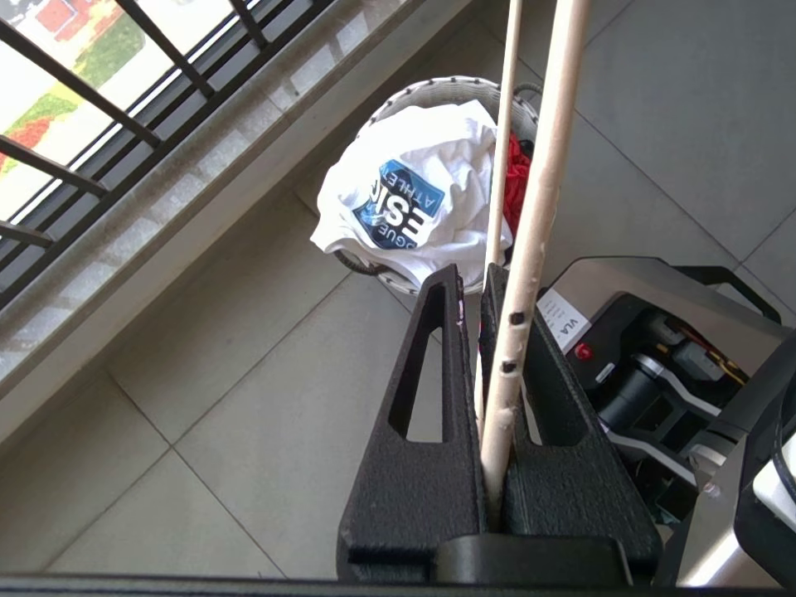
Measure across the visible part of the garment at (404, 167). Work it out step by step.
True size ~ 25.6 cm
Opposite edges: (395, 270), (410, 107)
Size in pixels = sqrt((410 - 395)**2 + (270 - 107)**2) = 164 px
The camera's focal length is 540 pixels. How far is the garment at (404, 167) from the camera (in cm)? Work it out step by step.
Depth = focal length * true size / size in pixels = 540 * 25.6 / 164 = 84.3 cm
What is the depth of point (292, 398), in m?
1.212
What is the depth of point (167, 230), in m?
0.984
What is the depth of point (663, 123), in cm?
122.0
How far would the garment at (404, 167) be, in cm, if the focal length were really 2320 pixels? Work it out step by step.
Depth = focal length * true size / size in pixels = 2320 * 25.6 / 164 = 362.1 cm
